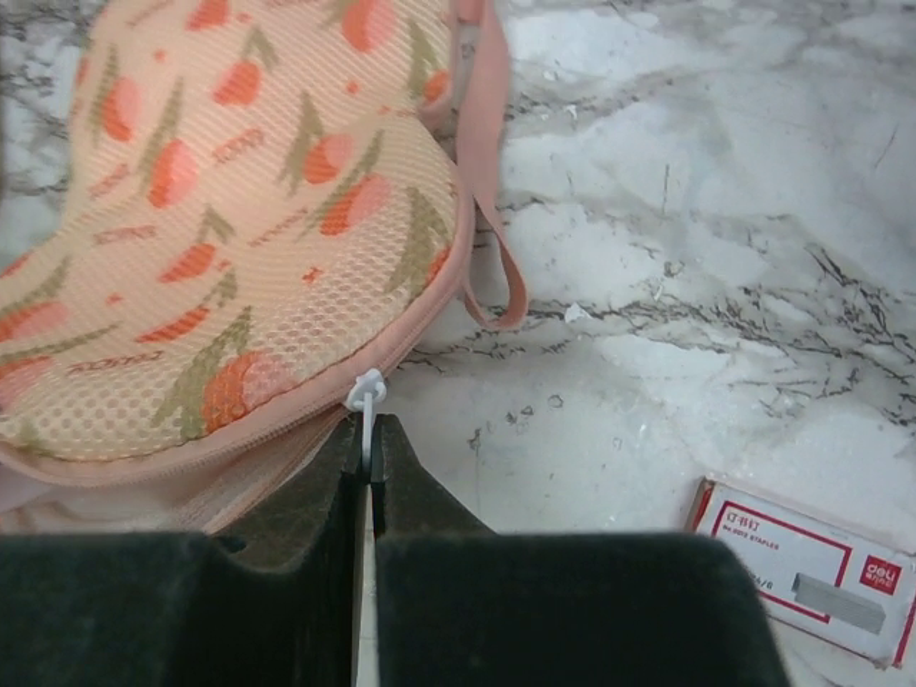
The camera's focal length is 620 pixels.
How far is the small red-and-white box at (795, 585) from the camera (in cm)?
21.2
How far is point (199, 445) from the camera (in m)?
0.130
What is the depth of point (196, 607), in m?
0.032
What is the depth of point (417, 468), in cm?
10.5
